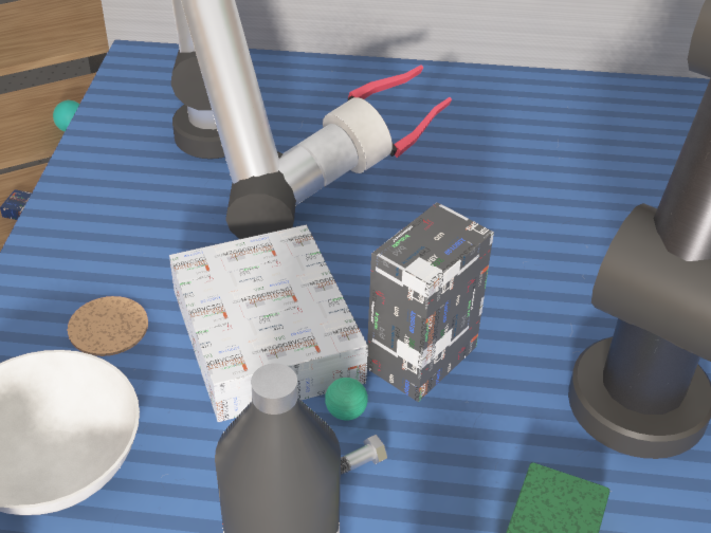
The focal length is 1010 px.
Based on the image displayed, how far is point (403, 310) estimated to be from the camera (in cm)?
97.3

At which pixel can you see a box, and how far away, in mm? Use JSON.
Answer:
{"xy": [426, 299], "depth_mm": 940}

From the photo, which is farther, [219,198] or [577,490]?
[219,198]

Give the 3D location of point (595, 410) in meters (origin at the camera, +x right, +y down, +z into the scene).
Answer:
(0.233, 0.141, 0.994)

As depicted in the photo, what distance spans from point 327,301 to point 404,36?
1.938 feet

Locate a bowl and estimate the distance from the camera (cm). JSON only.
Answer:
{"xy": [38, 432], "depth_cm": 99.5}

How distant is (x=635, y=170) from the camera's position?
133.5 centimetres

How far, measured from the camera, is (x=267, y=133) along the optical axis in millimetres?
1184

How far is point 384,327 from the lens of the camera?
1.009 m

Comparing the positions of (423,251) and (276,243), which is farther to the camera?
(276,243)

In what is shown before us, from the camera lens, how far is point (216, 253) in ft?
3.655

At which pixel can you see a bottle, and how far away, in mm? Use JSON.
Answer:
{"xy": [278, 462], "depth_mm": 664}

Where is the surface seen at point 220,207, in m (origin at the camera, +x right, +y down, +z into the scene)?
(-0.169, -0.074, 1.263)

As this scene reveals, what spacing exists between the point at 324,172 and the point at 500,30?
0.433m

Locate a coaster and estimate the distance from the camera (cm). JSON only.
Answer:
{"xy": [107, 326], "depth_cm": 110.4}

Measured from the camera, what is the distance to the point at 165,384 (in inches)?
41.34

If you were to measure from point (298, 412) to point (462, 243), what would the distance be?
0.357 m

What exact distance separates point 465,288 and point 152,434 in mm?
342

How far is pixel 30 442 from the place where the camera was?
98.6cm

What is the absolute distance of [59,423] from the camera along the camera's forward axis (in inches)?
39.44
